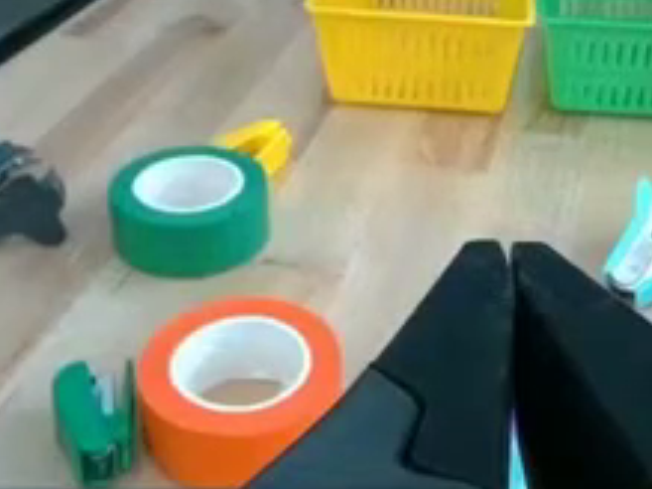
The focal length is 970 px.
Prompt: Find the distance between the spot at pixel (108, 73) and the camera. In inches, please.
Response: 20.7

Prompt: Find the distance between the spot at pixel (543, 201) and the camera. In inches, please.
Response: 16.4

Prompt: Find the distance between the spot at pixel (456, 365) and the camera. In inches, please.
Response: 3.0

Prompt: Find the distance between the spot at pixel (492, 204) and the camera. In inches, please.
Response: 16.4

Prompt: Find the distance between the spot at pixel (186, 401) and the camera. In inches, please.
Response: 11.8

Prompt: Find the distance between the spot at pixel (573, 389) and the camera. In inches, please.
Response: 3.1

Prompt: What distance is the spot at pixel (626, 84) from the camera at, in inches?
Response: 18.4

